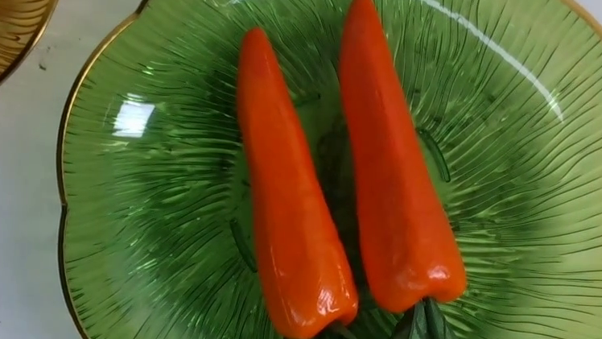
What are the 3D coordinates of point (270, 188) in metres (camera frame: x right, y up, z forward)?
(-0.013, -0.008, 0.324)

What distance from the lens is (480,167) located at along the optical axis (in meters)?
0.355

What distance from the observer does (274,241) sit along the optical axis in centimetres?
31.8

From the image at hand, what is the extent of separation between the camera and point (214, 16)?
335mm

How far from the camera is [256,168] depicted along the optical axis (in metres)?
0.330

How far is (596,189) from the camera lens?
13.21 inches

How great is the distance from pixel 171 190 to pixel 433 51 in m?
0.139

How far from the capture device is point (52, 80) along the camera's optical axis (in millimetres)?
352

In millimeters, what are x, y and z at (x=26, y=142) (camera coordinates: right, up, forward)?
(-133, 13, 347)

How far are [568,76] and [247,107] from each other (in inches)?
5.59

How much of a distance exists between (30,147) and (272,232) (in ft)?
0.420

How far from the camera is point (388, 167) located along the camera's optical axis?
1.064ft

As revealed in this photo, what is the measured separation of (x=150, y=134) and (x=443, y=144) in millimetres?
140

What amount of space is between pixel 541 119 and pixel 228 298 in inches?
6.50

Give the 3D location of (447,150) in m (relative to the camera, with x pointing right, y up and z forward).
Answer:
(0.069, 0.009, 0.358)

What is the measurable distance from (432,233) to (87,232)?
151mm

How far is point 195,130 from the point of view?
0.347m

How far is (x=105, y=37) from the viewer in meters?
0.356
